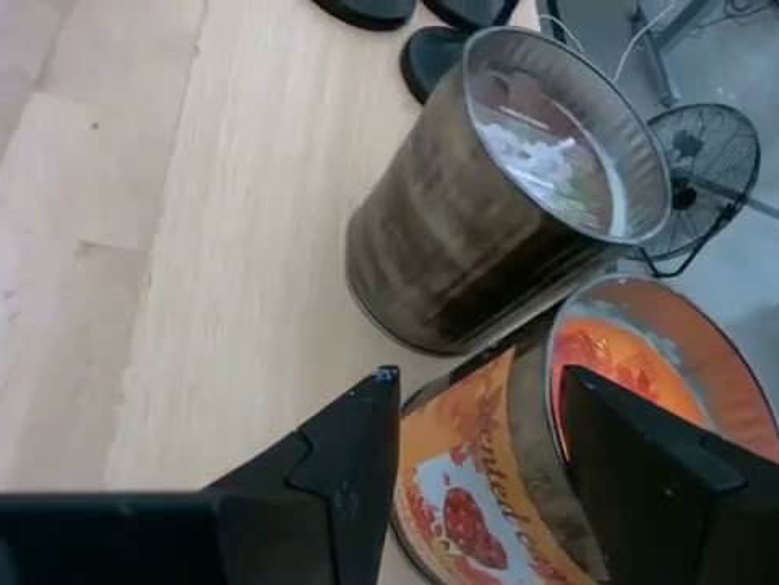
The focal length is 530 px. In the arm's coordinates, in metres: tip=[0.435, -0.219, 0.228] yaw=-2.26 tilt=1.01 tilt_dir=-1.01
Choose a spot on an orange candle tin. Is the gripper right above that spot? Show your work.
Orange candle tin: pixel (466, 449)
Spot straight below the gripper: (255, 535)
Gap right in the image ~ 0.010 m
Gap up in the image ~ -0.006 m (measured parallel to the ground, though from here the point appears above the landing spot)
Image right, in the arm's axes = (cos(yaw), sin(yaw)) = (cos(-2.26), sin(-2.26)) = (-0.636, -0.772)
Image up, in the arm's axes = (-sin(yaw), cos(yaw)) = (0.772, -0.636)
Move = gap right * image right + gap up * image up = 0.010 * (-0.636, -0.772) + (-0.006) * (0.772, -0.636) = (-0.011, -0.004) m
Goal = tip + move = (0.435, -0.219) + (-0.011, -0.004) = (0.424, -0.223) m
Length of the move = sqrt((-0.011)**2 + (-0.004)**2) = 0.012 m
Lined up (within 0.02 m)? 0.012 < 0.02, so yes
